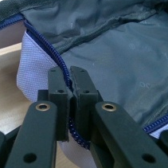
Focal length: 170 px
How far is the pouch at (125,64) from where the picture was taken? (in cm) About 17.0cm.
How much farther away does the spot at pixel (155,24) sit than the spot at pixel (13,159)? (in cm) About 16.6cm.
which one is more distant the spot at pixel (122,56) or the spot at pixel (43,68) The spot at pixel (122,56).
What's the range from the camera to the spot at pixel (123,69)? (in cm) About 16.6cm.
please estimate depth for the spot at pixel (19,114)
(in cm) About 18.3cm.
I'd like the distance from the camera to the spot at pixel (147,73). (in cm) About 17.3cm.
